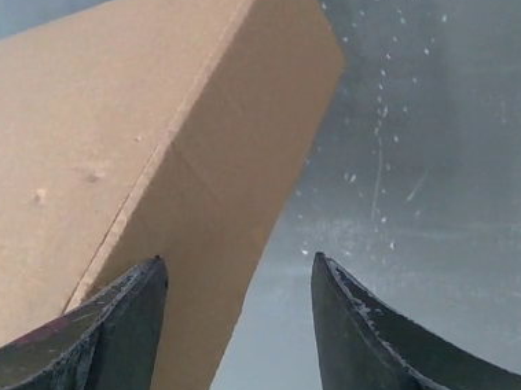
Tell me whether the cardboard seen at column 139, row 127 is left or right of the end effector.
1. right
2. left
2

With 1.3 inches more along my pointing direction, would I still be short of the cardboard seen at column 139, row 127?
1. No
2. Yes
2

